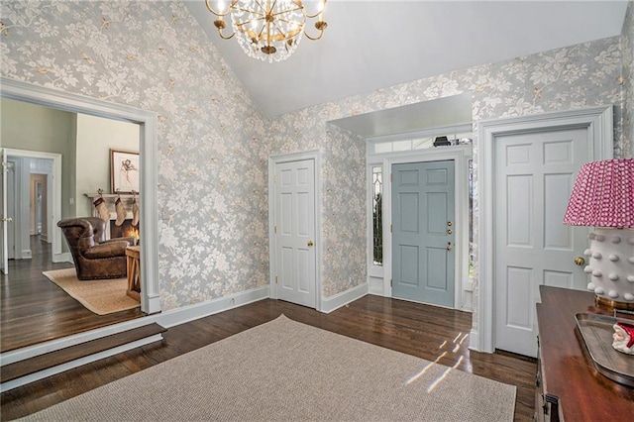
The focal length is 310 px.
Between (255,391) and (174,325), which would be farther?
(174,325)

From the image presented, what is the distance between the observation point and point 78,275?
4789 mm

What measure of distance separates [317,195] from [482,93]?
2.06 meters

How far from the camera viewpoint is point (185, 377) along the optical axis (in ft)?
7.66

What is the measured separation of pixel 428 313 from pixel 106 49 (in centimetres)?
442

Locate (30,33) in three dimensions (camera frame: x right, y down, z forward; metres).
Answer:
(-2.29, -1.42, 2.45)

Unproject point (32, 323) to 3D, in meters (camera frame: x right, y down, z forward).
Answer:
(-2.77, 1.09, 2.99)

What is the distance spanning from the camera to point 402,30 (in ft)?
8.99

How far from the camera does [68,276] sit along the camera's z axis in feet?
16.5

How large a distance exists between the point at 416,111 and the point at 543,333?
2.66 meters

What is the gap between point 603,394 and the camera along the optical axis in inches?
31.2

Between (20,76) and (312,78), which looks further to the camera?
(312,78)

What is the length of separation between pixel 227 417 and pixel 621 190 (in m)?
2.35

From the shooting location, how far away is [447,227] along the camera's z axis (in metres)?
3.99

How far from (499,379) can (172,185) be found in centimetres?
350

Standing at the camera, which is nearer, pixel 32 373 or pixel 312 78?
pixel 32 373

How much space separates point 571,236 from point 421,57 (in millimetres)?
1999

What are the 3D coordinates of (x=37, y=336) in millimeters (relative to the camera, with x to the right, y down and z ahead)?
(-2422, 1084, 2654)

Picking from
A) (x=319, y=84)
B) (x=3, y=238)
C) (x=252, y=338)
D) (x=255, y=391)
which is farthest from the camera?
(x=3, y=238)

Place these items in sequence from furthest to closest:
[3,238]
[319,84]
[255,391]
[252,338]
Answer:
[3,238] → [319,84] → [252,338] → [255,391]

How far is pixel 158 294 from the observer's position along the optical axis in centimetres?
327

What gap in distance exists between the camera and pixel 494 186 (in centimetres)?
276

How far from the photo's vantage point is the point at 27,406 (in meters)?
2.02
